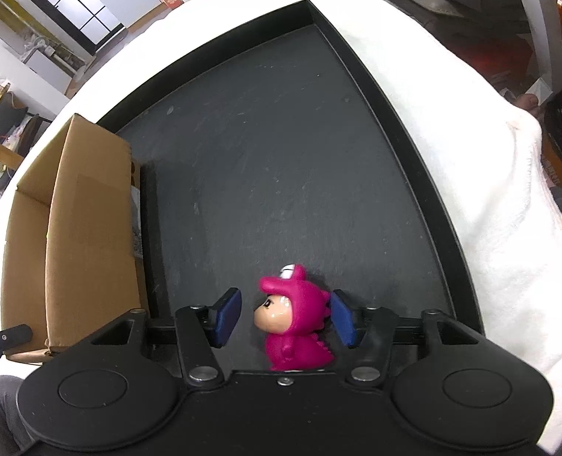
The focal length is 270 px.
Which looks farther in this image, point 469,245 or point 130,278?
point 130,278

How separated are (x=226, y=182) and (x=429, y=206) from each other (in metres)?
0.15

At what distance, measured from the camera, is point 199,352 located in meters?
0.07

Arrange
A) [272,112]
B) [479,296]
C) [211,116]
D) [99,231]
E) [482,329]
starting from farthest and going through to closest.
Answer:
[211,116] → [272,112] → [99,231] → [479,296] → [482,329]

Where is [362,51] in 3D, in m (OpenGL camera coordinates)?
(0.073, 0.159, -0.203)

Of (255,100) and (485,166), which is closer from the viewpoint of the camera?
(485,166)

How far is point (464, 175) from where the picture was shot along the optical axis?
0.474 feet

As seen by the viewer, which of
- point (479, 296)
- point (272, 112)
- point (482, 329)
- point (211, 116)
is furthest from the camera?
point (211, 116)

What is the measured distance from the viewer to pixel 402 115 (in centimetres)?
17.2

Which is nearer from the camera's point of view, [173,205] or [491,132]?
[491,132]

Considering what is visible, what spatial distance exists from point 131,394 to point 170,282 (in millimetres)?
172

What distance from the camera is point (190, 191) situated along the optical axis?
0.740 feet

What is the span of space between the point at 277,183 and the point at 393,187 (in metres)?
0.08

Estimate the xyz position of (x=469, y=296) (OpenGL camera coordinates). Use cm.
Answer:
(9.5, -3.5, -11.3)

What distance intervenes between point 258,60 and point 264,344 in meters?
0.26

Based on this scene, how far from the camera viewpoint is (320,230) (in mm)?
177

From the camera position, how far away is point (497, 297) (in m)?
0.12

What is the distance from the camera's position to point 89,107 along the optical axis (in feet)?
1.42

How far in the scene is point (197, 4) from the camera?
40.7 centimetres

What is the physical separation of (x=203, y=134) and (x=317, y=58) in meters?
0.13

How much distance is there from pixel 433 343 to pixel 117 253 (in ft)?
0.66

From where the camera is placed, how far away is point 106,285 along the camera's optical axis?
0.16m

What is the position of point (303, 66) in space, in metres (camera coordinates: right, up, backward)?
(0.020, 0.150, -0.223)
